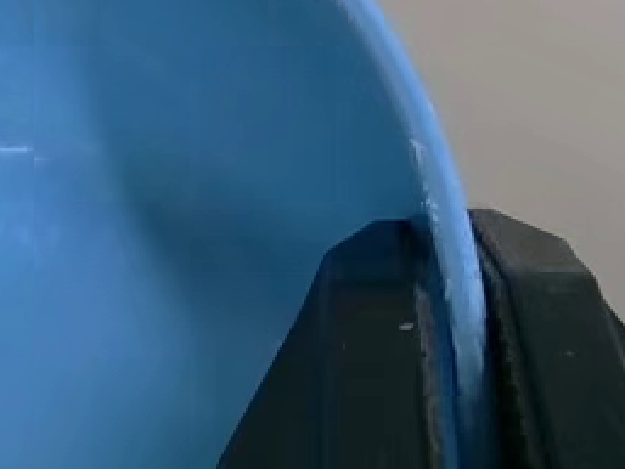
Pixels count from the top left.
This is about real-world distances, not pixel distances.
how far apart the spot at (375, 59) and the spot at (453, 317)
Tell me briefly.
1.1 inches or so.
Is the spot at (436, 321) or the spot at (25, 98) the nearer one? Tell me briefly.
That would be the spot at (436, 321).
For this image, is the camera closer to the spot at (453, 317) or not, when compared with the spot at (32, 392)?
yes
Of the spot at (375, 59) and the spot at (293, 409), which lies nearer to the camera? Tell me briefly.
Pretty sure it's the spot at (293, 409).
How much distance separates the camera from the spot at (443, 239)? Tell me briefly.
Approximately 3.1 inches.
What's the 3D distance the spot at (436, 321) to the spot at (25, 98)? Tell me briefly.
I get 3.1 inches.
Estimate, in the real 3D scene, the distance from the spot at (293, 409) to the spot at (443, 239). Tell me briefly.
Estimated: 0.8 inches.
